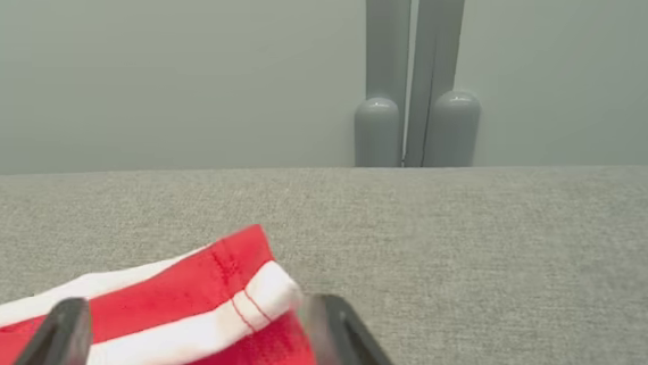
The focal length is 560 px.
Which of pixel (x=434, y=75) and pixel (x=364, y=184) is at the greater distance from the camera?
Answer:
Pixel (x=434, y=75).
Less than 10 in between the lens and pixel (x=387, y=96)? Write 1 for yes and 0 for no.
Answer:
0
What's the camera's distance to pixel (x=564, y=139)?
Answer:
22.7 in.
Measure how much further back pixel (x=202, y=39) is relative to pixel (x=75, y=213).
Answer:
10.4 in.
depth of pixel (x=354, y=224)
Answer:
9.7 in.
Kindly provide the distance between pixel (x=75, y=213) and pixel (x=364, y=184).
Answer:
5.5 in.
